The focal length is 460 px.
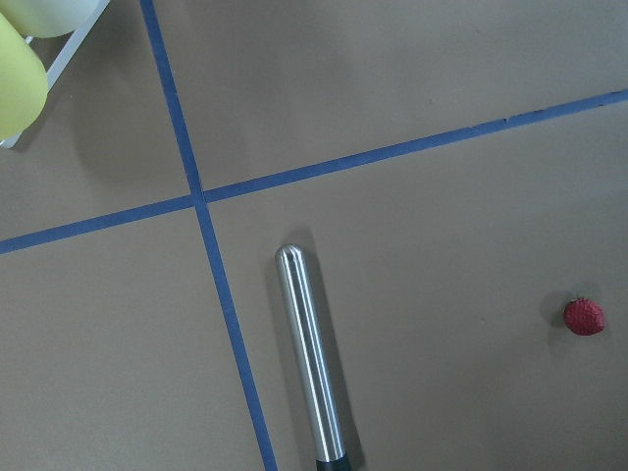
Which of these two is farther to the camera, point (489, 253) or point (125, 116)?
point (489, 253)

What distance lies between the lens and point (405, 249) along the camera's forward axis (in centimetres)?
38.0

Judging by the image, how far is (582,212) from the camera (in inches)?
15.57

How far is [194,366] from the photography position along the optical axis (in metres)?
0.366

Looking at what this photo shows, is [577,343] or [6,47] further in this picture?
[577,343]

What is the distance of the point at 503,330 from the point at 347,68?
257mm

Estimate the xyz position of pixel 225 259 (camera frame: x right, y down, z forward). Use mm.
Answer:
(-72, 17, 366)

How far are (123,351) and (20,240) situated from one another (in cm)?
11.6

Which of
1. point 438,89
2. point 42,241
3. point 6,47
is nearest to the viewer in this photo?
point 6,47

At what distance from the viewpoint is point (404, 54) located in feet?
1.230

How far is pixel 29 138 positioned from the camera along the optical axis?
34.7 centimetres

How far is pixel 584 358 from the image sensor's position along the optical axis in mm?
400

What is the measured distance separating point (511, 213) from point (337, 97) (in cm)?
17.7

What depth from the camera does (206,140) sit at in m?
0.361

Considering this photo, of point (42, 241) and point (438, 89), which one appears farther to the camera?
point (438, 89)

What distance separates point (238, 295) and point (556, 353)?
0.279 meters

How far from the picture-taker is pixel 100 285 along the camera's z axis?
1.169 ft

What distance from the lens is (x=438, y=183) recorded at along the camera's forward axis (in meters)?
0.381

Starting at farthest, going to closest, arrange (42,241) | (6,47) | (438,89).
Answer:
(438,89) > (42,241) > (6,47)

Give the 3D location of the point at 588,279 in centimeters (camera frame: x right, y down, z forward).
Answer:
(23.9, 3.6, 39.8)

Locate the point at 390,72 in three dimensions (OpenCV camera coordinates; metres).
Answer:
(0.062, -0.136, 0.374)

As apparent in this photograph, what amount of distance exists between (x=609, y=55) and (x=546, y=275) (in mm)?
199

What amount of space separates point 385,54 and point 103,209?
25.7 centimetres
